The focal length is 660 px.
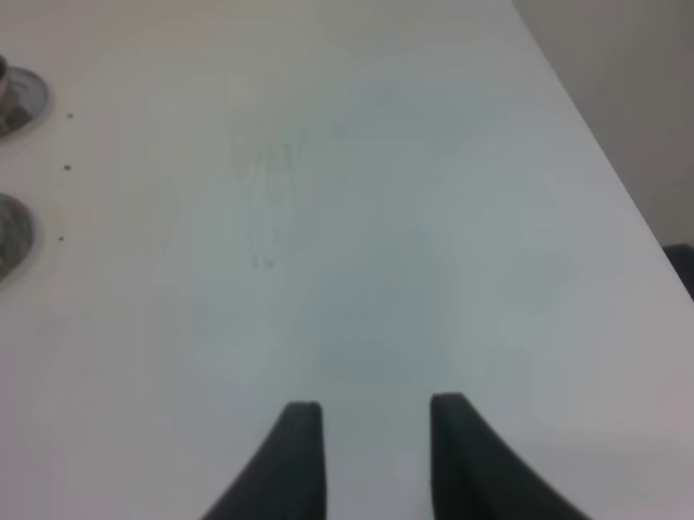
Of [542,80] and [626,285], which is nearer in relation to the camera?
[626,285]

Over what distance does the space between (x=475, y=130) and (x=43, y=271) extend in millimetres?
362

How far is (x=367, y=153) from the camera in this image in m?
0.552

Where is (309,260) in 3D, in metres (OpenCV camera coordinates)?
(-0.029, 0.000, 0.479)

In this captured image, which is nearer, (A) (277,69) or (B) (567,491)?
(B) (567,491)

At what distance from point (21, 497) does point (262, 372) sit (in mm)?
149

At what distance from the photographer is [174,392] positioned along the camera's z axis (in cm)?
40.9

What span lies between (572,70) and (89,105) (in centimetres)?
63.1

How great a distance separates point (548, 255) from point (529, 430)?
14.4 centimetres

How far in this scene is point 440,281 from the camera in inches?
18.69

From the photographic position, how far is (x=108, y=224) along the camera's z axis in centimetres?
48.8

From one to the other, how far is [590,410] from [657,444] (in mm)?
43

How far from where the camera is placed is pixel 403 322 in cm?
45.1

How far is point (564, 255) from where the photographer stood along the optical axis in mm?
497

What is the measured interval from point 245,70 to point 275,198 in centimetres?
16.3

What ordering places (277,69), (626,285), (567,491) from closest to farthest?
(567,491) < (626,285) < (277,69)

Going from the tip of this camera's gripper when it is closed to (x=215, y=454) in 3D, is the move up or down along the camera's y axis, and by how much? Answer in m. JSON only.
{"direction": "down", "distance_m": 0.083}

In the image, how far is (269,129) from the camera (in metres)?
0.563

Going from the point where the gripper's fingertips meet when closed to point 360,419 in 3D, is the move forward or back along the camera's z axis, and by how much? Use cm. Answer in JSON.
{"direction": "forward", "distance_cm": 28.6}

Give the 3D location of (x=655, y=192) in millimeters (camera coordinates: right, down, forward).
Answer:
(490, -110, 1068)

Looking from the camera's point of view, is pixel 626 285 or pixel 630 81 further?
pixel 630 81

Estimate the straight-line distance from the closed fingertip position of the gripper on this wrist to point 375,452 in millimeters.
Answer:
287

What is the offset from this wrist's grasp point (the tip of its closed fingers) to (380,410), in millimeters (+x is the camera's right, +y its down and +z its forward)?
(17, 63, 290)

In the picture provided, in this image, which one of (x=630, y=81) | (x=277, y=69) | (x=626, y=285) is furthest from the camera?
(x=630, y=81)

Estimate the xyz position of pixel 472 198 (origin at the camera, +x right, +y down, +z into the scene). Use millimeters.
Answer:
(98, -50, 527)

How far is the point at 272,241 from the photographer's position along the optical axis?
1.602ft

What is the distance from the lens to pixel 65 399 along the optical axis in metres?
0.403
